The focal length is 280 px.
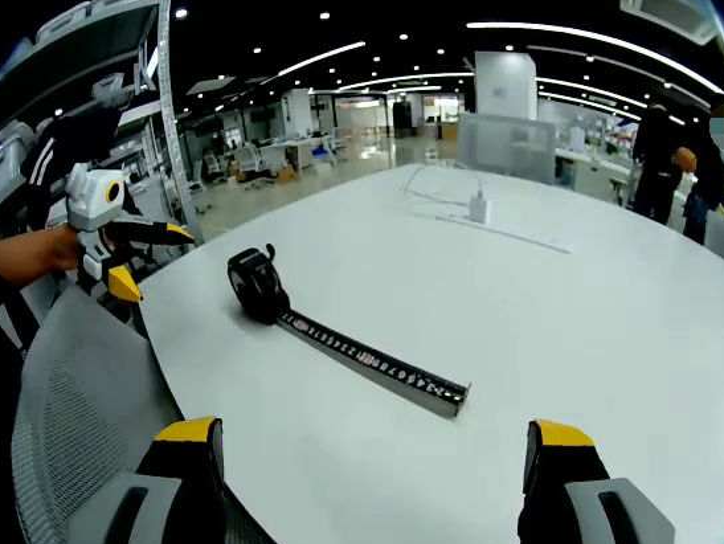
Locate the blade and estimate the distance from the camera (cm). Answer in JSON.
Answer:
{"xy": [365, 362], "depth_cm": 26.4}

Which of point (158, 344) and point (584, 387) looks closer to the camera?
point (584, 387)

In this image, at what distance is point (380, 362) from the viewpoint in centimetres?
26.1

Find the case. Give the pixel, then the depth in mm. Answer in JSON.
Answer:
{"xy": [256, 282], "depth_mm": 321}

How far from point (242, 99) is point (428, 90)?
385.8cm

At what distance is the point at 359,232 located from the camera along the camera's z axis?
0.55 m

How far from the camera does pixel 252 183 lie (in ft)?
13.91

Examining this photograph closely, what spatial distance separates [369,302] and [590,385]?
0.933 ft

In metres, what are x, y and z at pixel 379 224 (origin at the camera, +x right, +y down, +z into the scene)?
(0.035, -0.098, 0.569)

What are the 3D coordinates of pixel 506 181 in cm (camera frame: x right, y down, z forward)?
(48.2, -31.0, 82.4)

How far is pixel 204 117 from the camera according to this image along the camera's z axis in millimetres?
4535

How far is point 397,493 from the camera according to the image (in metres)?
0.16

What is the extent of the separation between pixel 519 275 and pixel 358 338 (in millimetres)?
257

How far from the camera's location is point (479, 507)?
0.14m

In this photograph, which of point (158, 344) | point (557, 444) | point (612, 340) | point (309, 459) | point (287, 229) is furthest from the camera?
point (287, 229)

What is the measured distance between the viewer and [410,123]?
15.518ft

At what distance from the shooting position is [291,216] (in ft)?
2.22

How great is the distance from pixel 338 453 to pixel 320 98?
609.9 cm

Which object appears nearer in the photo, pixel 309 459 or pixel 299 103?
pixel 309 459
